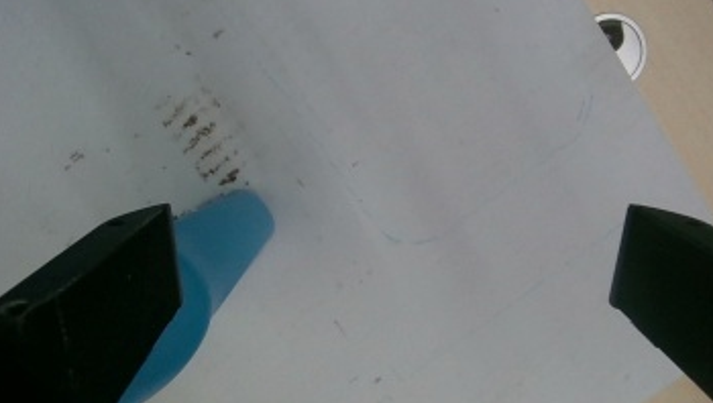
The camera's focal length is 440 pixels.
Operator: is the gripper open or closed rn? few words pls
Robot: Open, jaws wide apart
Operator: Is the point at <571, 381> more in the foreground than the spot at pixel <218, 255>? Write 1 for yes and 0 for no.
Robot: 0
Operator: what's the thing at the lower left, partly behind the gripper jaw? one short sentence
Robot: It's a smooth blue object with a narrower rounded end, possibly plastic.
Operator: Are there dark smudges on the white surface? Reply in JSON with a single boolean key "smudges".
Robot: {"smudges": true}
